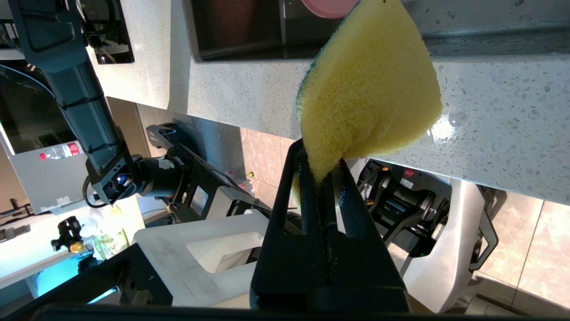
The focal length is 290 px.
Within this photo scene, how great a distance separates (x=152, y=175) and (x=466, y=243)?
3.053 feet

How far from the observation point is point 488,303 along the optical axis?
3.651 feet

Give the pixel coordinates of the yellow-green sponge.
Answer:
(370, 85)

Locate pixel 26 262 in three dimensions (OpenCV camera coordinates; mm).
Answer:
(-2675, 1032, 2952)

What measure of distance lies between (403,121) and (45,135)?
5.636 ft

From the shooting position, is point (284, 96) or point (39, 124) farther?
point (39, 124)

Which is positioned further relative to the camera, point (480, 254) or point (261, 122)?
point (480, 254)

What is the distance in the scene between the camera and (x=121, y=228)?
150.6cm

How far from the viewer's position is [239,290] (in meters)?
0.339

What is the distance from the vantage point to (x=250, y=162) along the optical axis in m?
2.090

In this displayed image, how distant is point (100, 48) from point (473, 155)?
3.590 feet

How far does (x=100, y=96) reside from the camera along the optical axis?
48.3cm

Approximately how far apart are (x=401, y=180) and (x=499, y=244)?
0.456 metres

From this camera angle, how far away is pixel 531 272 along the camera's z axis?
1.009 meters

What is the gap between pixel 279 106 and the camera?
1.294ft

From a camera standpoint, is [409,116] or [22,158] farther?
[22,158]

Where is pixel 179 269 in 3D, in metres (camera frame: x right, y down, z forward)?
(-0.124, 0.124, 0.333)

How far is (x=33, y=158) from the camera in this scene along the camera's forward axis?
4.603 feet
